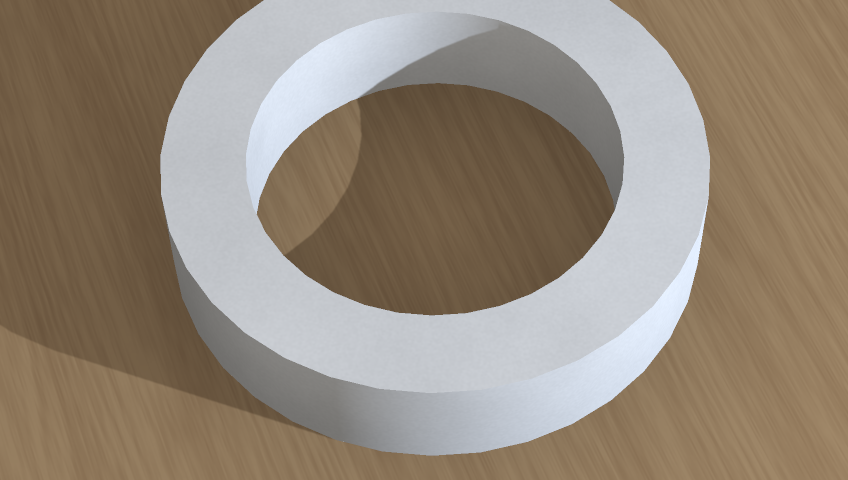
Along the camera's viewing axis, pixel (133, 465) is 42.0 cm out.
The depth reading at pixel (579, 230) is 45.1 cm.
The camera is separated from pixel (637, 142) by 43.4 cm.
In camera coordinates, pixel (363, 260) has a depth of 44.7 cm.
